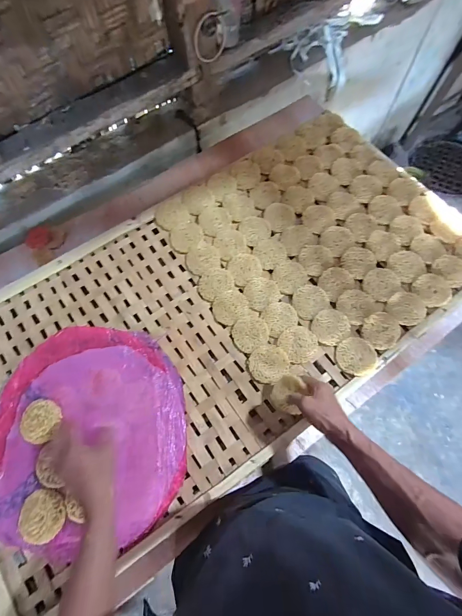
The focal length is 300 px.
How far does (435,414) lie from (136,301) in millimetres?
1274

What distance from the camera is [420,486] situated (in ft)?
1.241

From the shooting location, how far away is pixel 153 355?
629 mm

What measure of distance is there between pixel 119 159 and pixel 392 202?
27.43 inches

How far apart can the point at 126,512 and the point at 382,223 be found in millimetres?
794

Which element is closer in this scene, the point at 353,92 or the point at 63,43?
the point at 63,43

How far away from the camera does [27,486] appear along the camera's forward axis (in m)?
0.531

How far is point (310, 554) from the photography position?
0.915ft

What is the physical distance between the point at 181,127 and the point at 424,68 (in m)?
1.149

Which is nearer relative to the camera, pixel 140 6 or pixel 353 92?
pixel 140 6

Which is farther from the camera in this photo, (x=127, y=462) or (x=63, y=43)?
(x=63, y=43)

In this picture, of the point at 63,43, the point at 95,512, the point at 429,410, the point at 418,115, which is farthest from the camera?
the point at 418,115

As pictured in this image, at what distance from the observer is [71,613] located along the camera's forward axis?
33.6cm

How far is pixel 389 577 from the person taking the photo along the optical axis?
23.6 centimetres

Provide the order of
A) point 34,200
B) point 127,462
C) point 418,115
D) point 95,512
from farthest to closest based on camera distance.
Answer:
point 418,115
point 34,200
point 127,462
point 95,512

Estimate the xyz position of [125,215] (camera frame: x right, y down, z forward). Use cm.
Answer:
(-28.2, -24.5, 80.4)

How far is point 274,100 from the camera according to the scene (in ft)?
2.965

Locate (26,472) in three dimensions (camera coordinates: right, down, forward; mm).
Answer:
(-365, 293, 540)

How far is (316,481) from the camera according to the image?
0.511 m

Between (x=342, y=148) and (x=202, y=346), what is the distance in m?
0.618

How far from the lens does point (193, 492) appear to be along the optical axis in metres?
0.552

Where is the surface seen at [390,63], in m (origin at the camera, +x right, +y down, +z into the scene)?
(0.584, -0.896, 1.108)

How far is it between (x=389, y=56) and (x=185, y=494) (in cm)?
148.7
